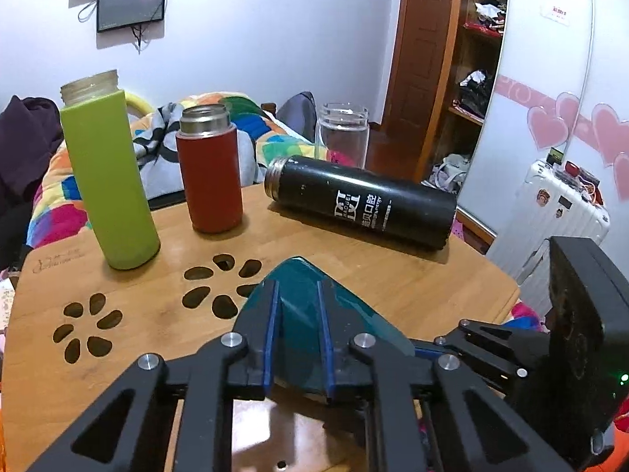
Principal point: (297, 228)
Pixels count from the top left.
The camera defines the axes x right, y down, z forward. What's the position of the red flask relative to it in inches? -3.3, -2.7, 9.0
